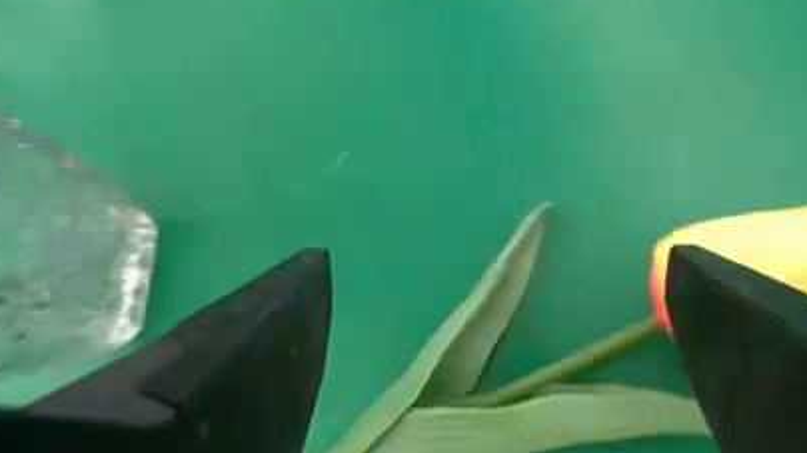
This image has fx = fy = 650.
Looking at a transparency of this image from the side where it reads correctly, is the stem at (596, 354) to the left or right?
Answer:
Right.
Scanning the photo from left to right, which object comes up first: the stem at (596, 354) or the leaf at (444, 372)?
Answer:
The leaf.
